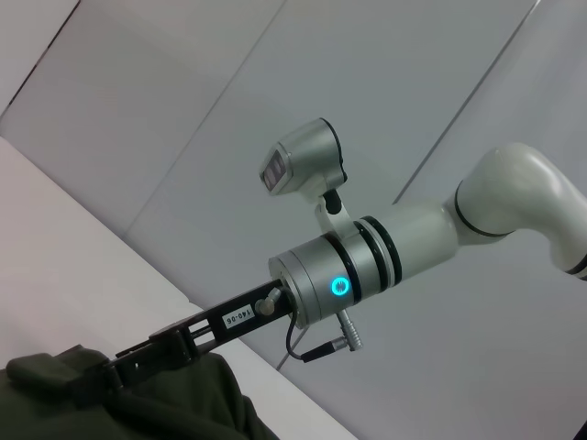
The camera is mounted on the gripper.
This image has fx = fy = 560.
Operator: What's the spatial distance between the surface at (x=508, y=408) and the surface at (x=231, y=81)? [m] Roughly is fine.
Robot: 0.70 meters
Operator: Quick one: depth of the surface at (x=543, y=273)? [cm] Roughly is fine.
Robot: 82 centimeters
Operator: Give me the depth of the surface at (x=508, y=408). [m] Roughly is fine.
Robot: 0.81 meters
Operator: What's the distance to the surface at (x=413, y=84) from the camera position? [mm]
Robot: 909 millimeters
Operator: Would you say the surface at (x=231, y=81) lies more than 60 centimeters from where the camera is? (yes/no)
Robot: Yes
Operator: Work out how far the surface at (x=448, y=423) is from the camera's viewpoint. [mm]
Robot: 824 millimeters
